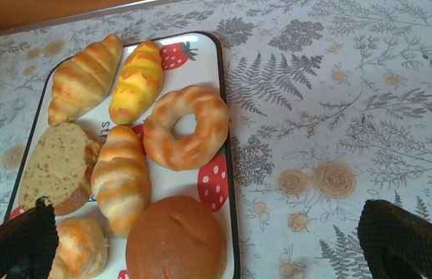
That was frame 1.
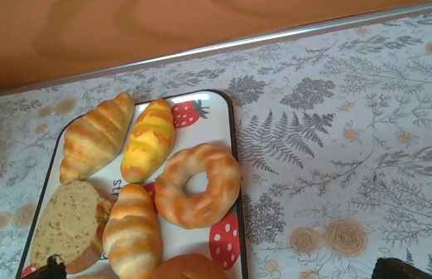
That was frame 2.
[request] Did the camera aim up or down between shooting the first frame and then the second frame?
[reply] Up.
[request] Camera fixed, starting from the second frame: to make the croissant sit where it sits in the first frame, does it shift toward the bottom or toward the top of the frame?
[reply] Toward the top.
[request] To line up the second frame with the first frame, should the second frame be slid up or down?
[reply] Up.
